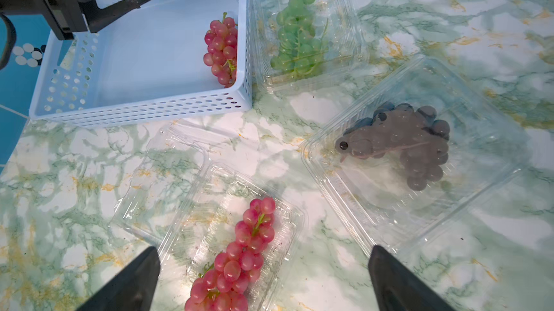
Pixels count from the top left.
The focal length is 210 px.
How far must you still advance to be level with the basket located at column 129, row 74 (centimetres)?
The remaining forward travel before the fingers are even with the basket located at column 129, row 74 is 34.0 cm.

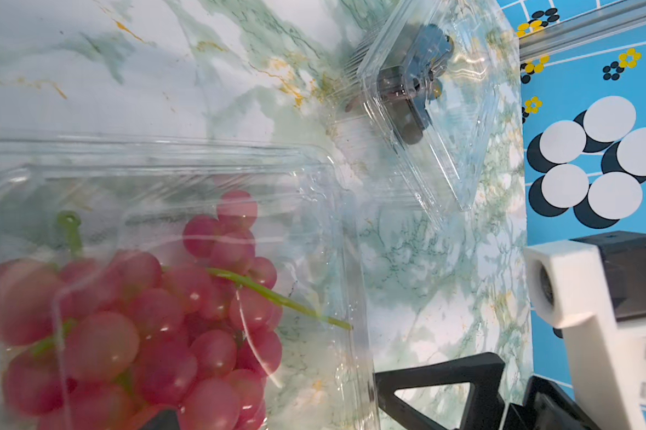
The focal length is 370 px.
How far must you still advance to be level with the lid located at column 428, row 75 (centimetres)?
The remaining forward travel before the fingers are even with the lid located at column 428, row 75 is 22.7 cm.

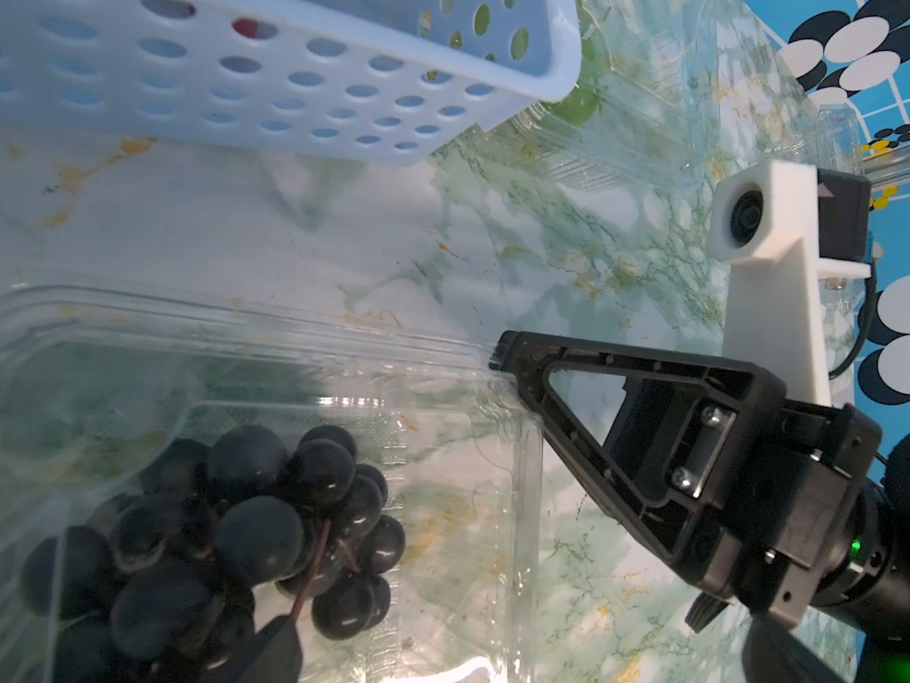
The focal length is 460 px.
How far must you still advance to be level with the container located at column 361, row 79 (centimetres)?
The remaining forward travel before the fingers are even with the container located at column 361, row 79 is 7.5 cm.

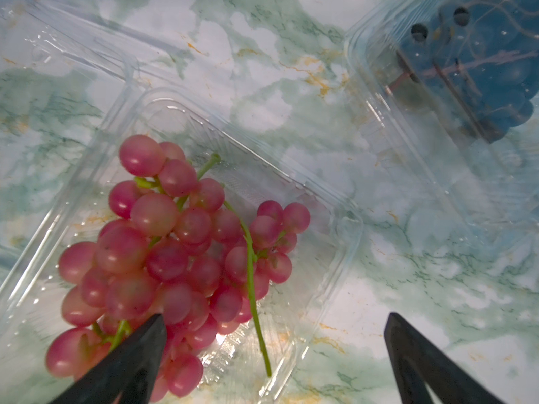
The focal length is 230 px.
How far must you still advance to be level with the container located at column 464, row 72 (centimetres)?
The remaining forward travel before the fingers are even with the container located at column 464, row 72 is 9.2 cm.

